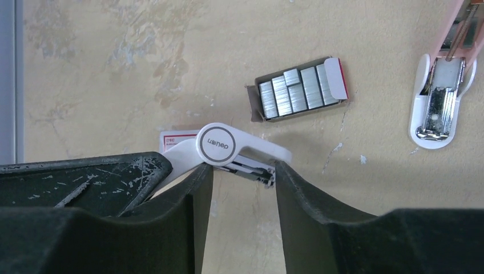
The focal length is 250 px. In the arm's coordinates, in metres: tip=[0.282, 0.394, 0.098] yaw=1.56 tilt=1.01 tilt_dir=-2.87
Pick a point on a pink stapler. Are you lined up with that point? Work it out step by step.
Pink stapler: pixel (447, 65)
Going straight down, the gripper lands at: (247, 165)
Error right in the picture ≈ 0.118 m
Error up in the picture ≈ 0.065 m
Picture right, in the arm's axes = (cos(yaw), sin(yaw)) = (cos(1.56), sin(1.56)) = (0.011, 1.000)
Picture up, in the arm's axes = (-sin(yaw), cos(yaw)) = (-1.000, 0.011)
Move = error right × picture right + error up × picture up = 0.118 × (0.011, 1.000) + 0.065 × (-1.000, 0.011) = (-0.064, 0.119) m
New position = tip + move = (0.282, 0.394) + (-0.064, 0.119) = (0.218, 0.513) m
Distance to move = √((-0.064)² + 0.119²) = 0.135 m
Lined up (within 0.02 m)? 0.135 ≥ 0.02, so no
